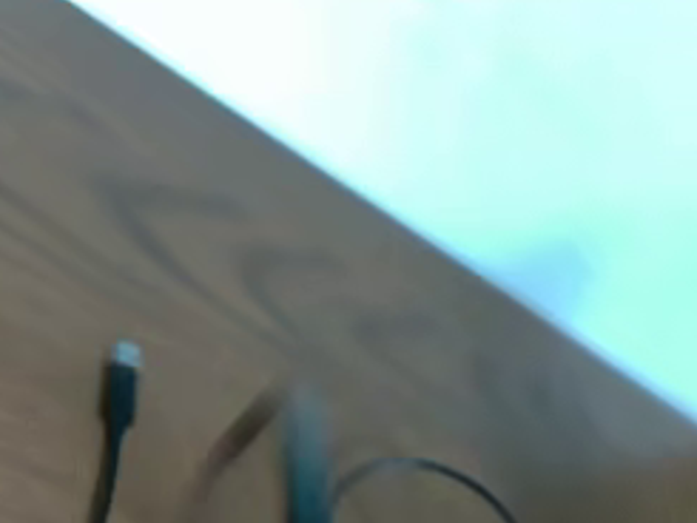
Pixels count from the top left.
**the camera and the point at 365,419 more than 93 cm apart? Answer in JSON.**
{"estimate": false}

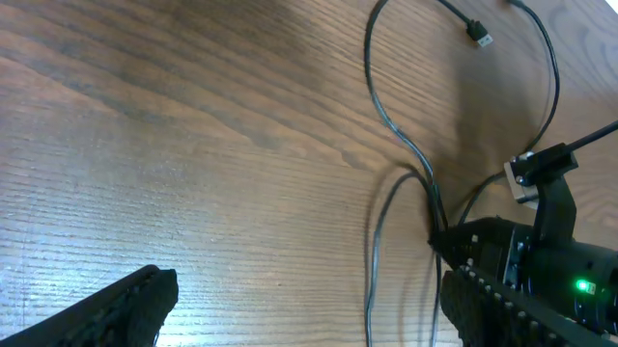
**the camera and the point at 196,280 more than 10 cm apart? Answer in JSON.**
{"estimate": true}

